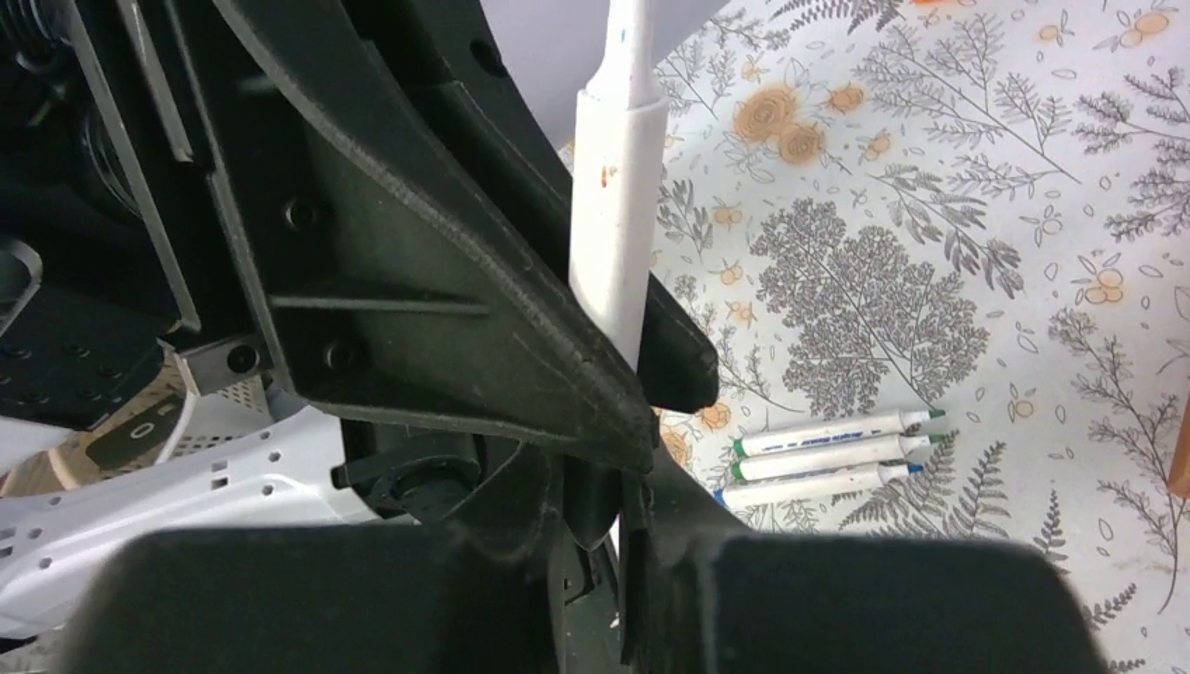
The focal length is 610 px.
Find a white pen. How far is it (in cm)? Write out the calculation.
Pixel: (845, 428)
Opposite edges: (734, 447), (943, 413)
Size in pixels = √((943 - 734)² + (447 - 413)²) = 212 px
True size ≈ 11.0 cm
Depth = focal length · true size / size in pixels = 610 · 11.0 / 212 = 31.7 cm
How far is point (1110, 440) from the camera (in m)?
0.266
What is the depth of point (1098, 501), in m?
0.262
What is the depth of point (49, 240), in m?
0.175
